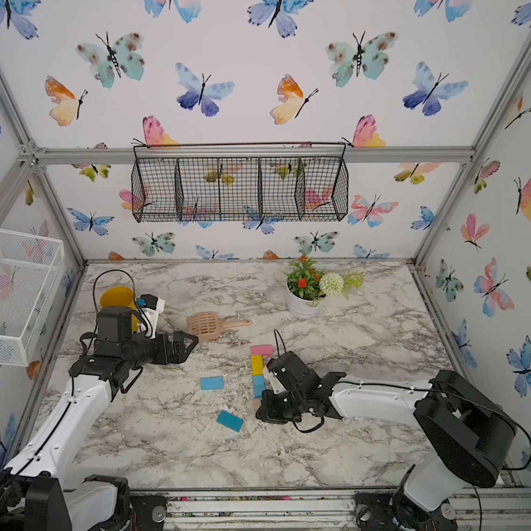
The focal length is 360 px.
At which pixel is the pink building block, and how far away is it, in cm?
(256, 350), 102.3 cm
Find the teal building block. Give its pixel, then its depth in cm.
(235, 423), 88.0 cm
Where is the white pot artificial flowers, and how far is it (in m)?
(307, 287), 0.970 m
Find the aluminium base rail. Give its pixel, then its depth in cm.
(205, 513), 76.7 cm
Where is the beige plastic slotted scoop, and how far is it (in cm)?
(205, 325), 104.7 cm
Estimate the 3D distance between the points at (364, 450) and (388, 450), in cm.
5.6
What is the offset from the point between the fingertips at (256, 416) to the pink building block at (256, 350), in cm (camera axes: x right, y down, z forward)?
1.0, -13.7, 14.7
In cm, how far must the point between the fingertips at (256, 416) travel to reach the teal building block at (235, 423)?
5.5
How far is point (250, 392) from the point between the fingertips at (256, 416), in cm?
7.1
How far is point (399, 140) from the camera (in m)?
0.948
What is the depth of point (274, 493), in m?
0.785
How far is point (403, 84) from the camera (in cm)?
84.5
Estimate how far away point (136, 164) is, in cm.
94.0
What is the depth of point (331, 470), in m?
0.817
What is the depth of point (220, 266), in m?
1.225
